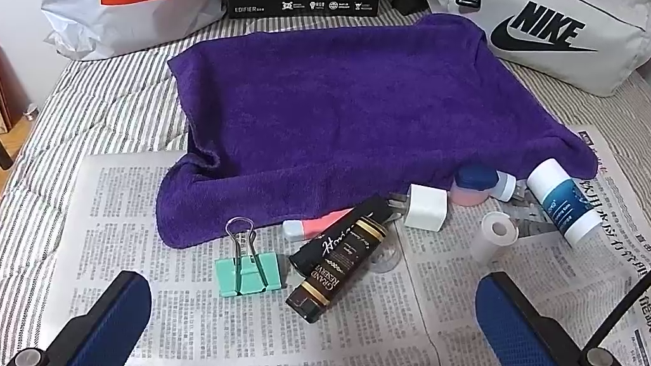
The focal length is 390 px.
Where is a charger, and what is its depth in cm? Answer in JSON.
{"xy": [427, 207], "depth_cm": 27.5}
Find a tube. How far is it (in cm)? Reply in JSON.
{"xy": [338, 262], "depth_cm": 24.6}
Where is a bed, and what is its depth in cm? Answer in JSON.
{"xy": [111, 98], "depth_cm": 39.3}
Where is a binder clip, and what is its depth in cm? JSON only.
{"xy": [251, 272], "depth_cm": 24.8}
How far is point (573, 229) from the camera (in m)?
0.263
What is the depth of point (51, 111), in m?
0.376
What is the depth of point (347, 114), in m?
0.369
